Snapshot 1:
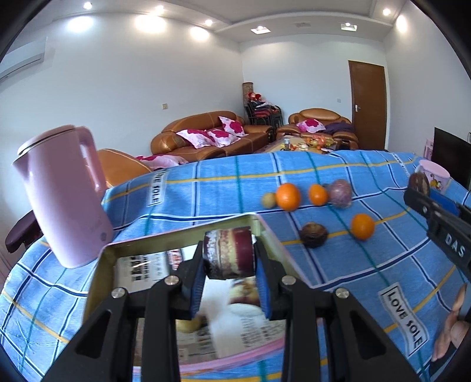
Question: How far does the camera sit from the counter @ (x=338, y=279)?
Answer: About 15.9 cm.

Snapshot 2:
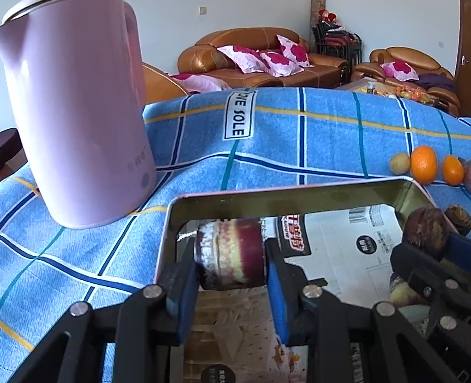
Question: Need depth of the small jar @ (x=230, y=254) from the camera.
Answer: About 9.8 cm.

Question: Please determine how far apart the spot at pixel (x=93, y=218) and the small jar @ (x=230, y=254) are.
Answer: About 16.7 cm.

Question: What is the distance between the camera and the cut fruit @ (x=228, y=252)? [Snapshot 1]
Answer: About 9.7 cm.

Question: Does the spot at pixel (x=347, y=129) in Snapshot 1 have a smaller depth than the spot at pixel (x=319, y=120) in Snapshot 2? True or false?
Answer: False.

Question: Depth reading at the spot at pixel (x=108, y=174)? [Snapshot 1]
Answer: About 83.3 cm.

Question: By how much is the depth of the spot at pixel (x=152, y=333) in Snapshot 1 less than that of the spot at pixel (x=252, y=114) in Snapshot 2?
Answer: 24.3 cm.

